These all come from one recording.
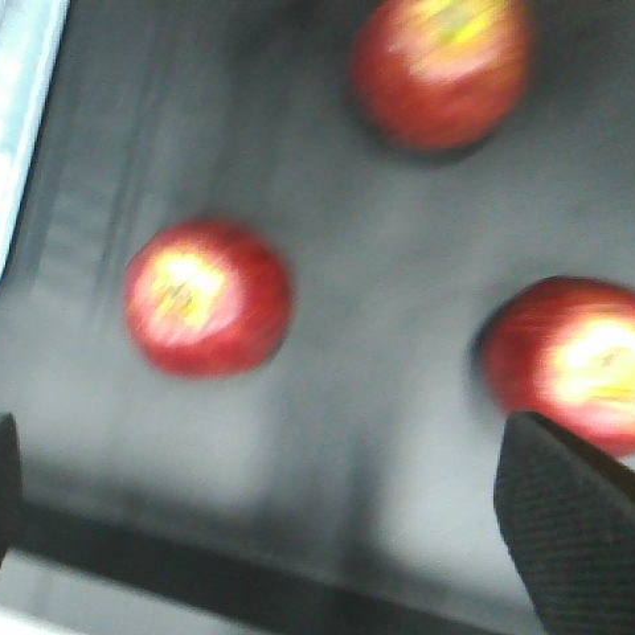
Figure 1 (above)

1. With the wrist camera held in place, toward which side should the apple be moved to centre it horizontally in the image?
right
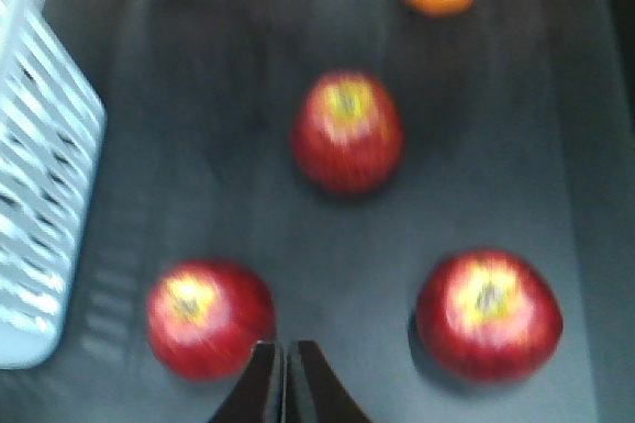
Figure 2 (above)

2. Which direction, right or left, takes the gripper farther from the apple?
left
